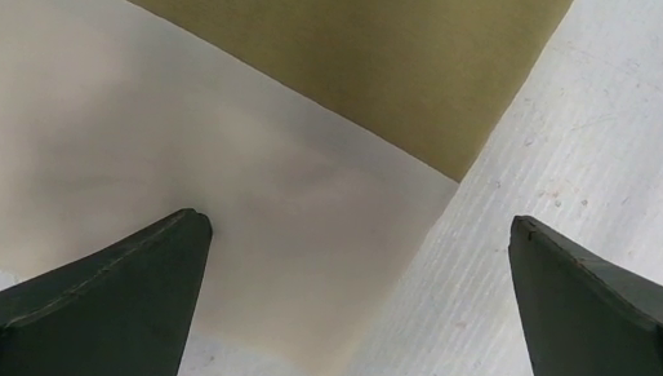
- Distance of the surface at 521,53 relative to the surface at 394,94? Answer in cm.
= 4.1
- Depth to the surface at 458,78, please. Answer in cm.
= 15.6
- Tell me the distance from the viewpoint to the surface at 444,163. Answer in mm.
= 165
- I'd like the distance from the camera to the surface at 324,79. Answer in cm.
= 14.9
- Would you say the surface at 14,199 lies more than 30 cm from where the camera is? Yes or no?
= no
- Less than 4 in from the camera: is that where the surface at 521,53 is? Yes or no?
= no
